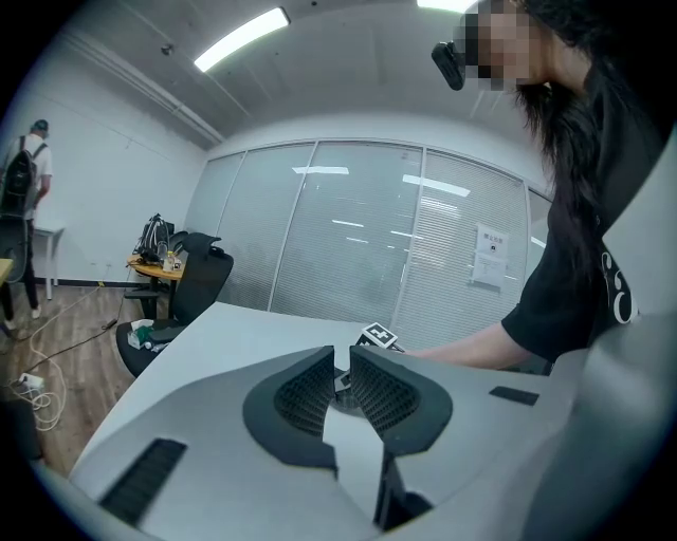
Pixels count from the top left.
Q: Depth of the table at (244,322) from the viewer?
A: 2.1 ft
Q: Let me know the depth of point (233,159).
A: 5.8 ft
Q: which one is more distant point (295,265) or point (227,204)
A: point (227,204)
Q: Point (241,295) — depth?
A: 4.9 ft
